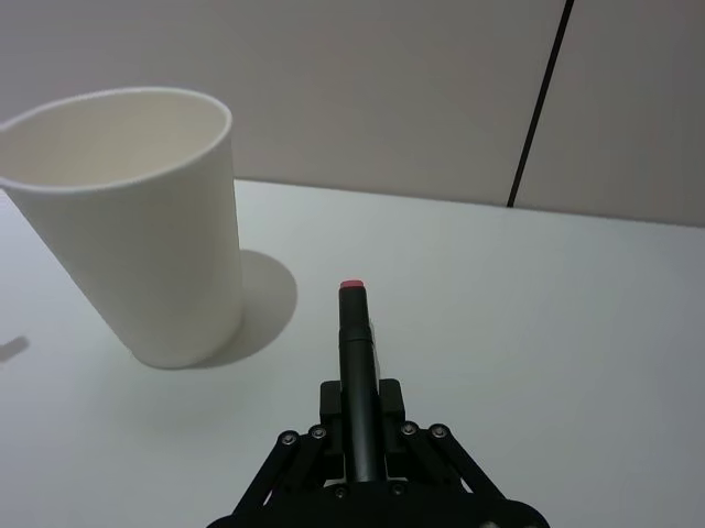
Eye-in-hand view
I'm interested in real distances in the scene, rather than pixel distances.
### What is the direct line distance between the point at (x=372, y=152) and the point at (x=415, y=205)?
5.1 cm

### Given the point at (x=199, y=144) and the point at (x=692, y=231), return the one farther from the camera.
The point at (x=692, y=231)

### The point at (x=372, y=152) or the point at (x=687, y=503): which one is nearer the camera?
The point at (x=687, y=503)

